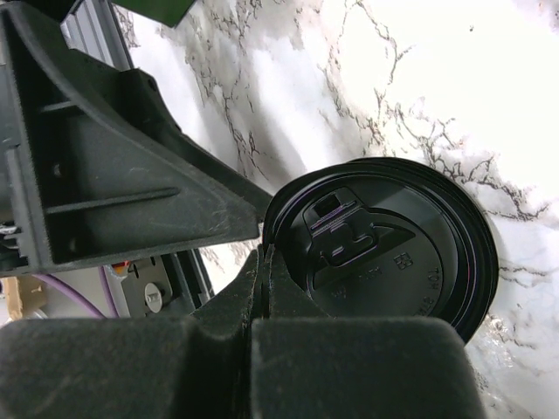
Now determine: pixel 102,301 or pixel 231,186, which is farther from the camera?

Pixel 102,301.

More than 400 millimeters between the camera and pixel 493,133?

No.

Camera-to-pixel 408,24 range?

165 millimeters.

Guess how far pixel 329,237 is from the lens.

143 millimeters.

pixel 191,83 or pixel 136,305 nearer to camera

Pixel 191,83.

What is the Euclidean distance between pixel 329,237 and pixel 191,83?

202 millimeters.

